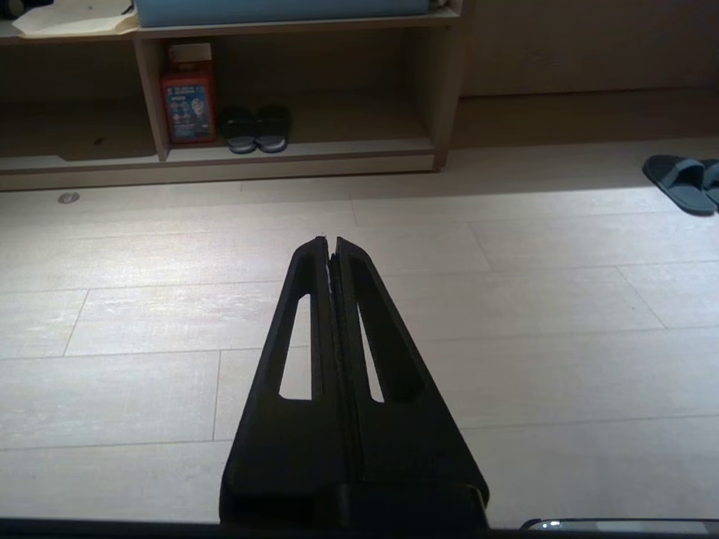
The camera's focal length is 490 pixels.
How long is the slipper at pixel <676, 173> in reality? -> 0.23 m
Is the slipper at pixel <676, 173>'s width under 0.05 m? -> no
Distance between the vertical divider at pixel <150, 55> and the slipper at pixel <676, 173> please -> 1.45 m
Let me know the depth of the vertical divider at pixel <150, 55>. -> 1.25 m
